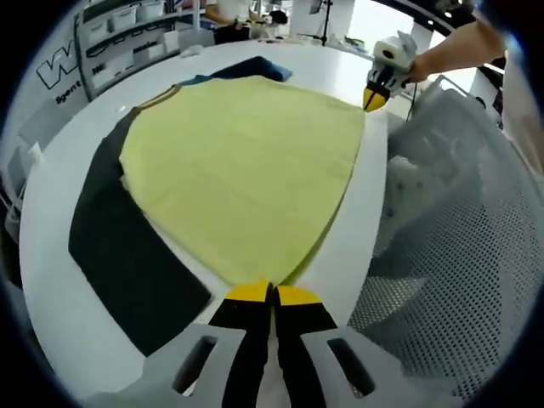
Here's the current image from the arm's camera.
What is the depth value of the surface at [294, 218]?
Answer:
15.4 centimeters
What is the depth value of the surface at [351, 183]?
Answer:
18.7 centimeters
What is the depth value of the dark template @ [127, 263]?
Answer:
11.4 centimeters
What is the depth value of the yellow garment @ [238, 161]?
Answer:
18.6 centimeters
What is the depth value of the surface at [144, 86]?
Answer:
36.9 centimeters
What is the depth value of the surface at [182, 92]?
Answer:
29.6 centimeters
